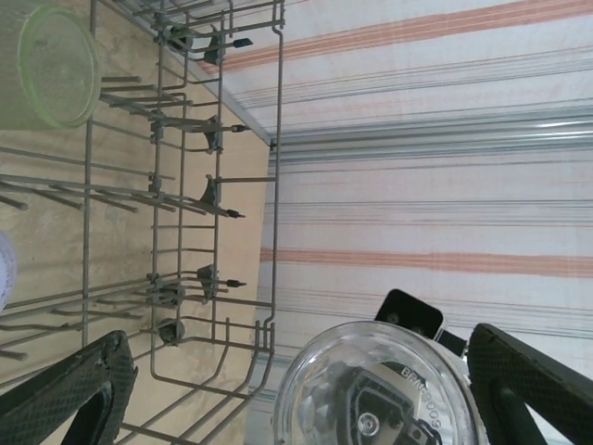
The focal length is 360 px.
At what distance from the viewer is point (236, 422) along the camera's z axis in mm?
657

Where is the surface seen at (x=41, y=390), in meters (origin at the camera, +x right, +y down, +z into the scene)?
(-0.046, 0.031, 0.065)

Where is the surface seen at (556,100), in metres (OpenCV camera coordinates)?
(0.442, -0.200, 0.599)

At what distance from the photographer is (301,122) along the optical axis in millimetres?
761

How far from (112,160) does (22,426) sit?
0.376 m

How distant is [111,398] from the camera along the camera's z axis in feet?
0.287

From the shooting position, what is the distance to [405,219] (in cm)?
73.6

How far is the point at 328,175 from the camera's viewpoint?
31.75 inches

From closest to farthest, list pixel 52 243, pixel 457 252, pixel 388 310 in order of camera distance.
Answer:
pixel 388 310
pixel 52 243
pixel 457 252

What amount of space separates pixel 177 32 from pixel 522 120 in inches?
23.84

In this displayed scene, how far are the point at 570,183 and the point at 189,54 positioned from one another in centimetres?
68.0

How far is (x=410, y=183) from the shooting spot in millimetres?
744

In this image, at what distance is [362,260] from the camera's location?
2.461 feet

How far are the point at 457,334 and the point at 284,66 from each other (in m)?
0.566

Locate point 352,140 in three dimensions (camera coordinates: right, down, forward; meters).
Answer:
(0.129, -0.172, 0.779)

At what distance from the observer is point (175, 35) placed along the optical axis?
1.447 ft

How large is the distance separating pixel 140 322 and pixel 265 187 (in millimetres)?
408

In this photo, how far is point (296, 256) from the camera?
79.8 centimetres

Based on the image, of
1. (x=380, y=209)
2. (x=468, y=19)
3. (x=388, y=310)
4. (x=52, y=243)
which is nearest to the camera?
(x=388, y=310)

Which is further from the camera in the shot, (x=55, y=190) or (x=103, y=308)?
(x=103, y=308)

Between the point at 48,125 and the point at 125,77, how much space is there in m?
0.251

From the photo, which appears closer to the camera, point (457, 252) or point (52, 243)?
point (52, 243)

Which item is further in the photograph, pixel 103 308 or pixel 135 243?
pixel 135 243
